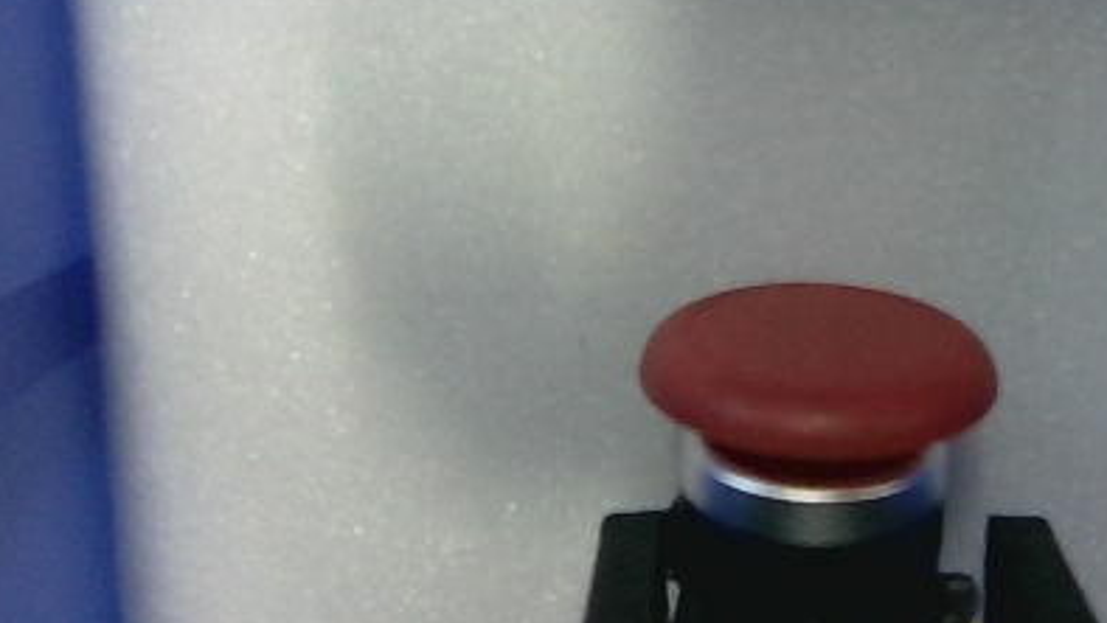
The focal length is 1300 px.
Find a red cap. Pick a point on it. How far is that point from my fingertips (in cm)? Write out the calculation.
Where the fingertips would meet: pixel (844, 589), depth ≈ 16.0 cm
Red cap: pixel (813, 383), depth ≈ 13.0 cm
Forward = object depth - fingertip depth = 13.0 - 16.0 = -3.0 cm
Right of the fingertips ≈ -0.5 cm
Down from the fingertips ≈ -3.1 cm
Distance = sqrt(forward^2 + right^2 + down^2) = sqrt((-3.0)^2 + (-0.5)^2 + (-3.1)^2) = 4.3 cm
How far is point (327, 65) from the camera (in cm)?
15.9
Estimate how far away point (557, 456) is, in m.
0.169
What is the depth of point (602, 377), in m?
0.167
